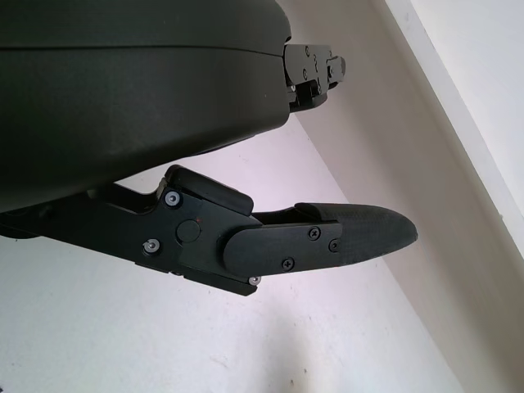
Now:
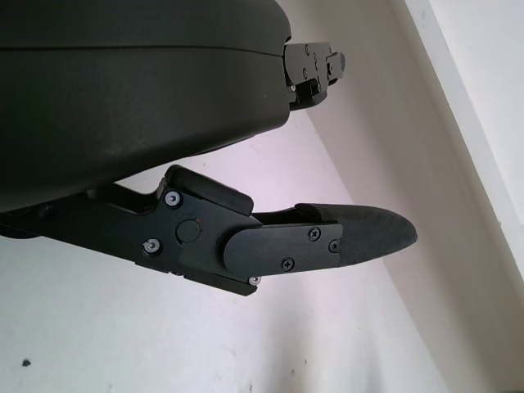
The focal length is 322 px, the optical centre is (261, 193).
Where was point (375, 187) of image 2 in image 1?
[373, 190]
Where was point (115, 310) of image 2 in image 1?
[97, 328]
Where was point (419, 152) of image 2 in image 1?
[415, 152]
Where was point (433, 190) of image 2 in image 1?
[432, 189]
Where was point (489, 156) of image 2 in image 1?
[485, 151]
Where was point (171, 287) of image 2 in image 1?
[157, 302]
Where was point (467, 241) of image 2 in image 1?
[471, 239]
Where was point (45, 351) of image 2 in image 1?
[20, 375]
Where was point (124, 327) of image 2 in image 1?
[107, 345]
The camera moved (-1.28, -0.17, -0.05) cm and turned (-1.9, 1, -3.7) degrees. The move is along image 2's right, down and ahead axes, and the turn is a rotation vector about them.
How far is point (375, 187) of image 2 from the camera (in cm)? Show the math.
Match in image 1: (373, 190)
Lens distortion: small
Without the rotation = (373, 190) rotated by (1.9, -1, 3.7) degrees = (367, 186)
Disparity in x = 367 − 375 = -8 px, too small to triangulate
Estimated depth ≈ 54.5 cm
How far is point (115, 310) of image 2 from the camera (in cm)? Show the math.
Match in image 1: (97, 328)
Lens distortion: small
Without the rotation = (97, 328) rotated by (1.9, -1, 3.7) degrees = (84, 306)
Disparity in x = 84 − 115 = -31 px
Pixels from centre = 84 − 261 = -177 px
Depth = (focal length × move right − pixels from centre × move ahead) ÷ disparity = (322 × (-1.28) − (-177) × (-0.05)) ÷ (-31) = (-412.16 − 8.85) ÷ (-31) = -421.01 ÷ (-31) = 13.6 cm
